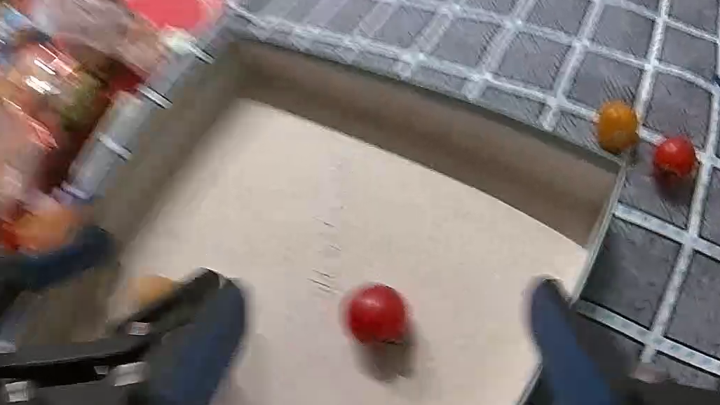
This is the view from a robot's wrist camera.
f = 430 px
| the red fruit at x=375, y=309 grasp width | 21 mm |
